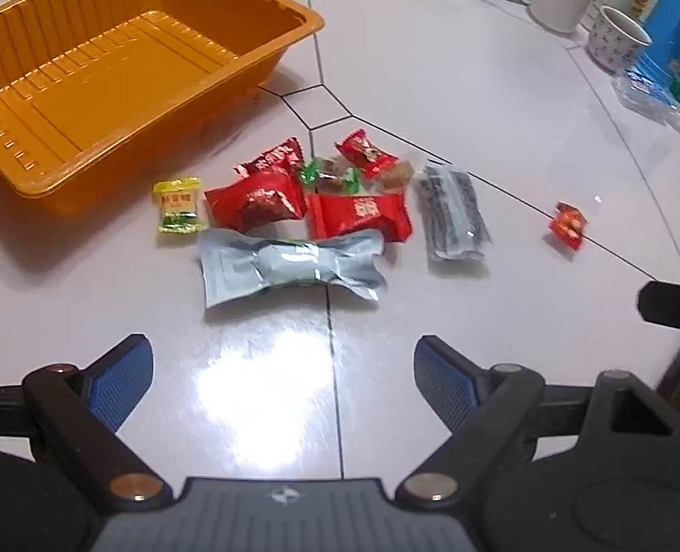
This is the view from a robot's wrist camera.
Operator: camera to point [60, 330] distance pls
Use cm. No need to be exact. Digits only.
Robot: 27
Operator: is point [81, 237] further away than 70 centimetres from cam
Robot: No
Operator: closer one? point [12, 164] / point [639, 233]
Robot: point [12, 164]
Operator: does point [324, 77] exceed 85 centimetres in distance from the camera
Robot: No
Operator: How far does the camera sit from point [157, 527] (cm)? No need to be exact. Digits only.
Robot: 5
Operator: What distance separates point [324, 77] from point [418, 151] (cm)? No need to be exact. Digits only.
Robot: 11
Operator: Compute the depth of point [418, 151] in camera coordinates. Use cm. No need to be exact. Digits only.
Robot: 41
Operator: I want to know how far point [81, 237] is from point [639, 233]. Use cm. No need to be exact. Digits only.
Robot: 49
